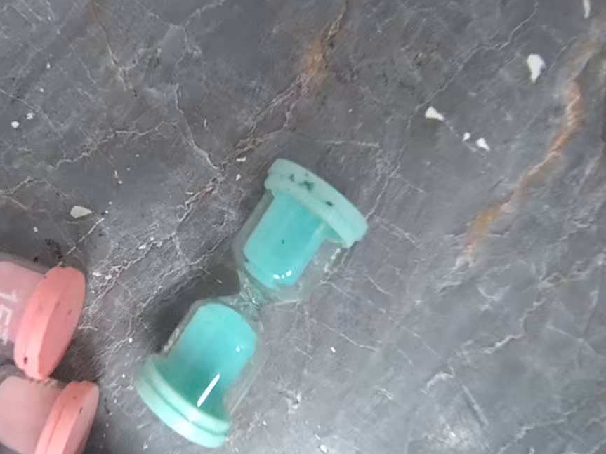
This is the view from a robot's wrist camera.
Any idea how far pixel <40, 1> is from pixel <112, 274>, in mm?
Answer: 119mm
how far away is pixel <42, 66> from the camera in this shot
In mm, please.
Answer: 200mm
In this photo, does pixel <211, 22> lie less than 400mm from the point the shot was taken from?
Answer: Yes
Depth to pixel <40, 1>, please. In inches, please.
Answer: 7.9in
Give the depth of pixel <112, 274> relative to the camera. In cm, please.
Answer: 20.0cm
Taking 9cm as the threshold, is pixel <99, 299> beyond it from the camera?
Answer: Yes
